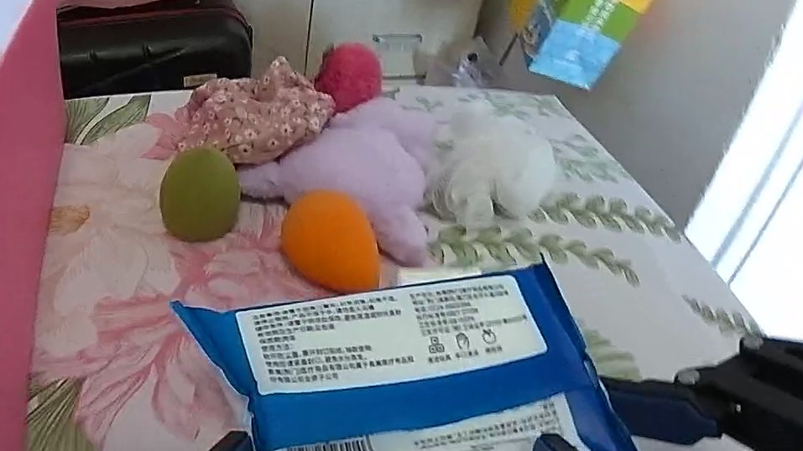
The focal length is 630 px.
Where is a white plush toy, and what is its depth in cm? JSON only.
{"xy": [497, 166], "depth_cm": 32.5}
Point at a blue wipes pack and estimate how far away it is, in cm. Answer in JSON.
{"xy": [384, 401], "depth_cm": 15.8}
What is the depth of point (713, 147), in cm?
67.7
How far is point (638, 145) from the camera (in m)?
0.81
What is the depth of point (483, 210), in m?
0.33
